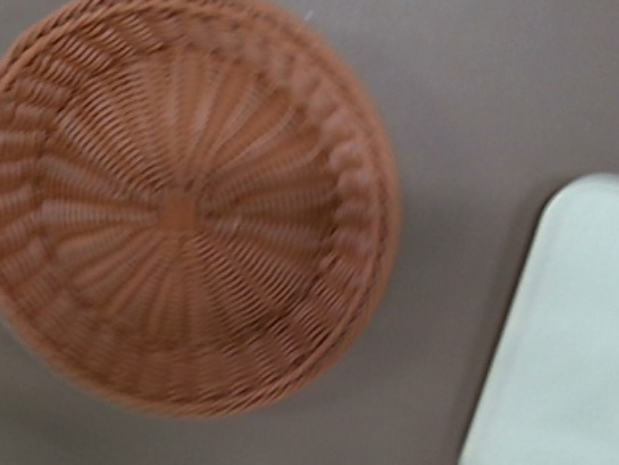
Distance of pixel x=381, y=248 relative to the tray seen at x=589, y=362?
20.6 cm.
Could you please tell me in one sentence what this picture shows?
It shows a round, orange-brown woven basket on a plain greyish surface, with part of a pale, round-cornered object at the right edge.
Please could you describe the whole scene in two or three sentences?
A round, woven basket in an orange-brown colour takes up much of the left side of the view, and it looks empty. To the right, a pale, whitish object with a rounded corner is partly cut off by the edge of the photo. Both are seen against a plain, greyish-brown surface, and the image is slightly blurry.
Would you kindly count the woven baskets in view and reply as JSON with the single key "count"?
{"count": 1}
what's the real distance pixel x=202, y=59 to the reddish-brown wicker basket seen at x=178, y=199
9.7 cm.
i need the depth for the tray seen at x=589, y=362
48.4 cm.
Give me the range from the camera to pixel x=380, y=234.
40.1 cm.
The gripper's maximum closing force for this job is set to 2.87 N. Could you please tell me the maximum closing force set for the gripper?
2.87 N
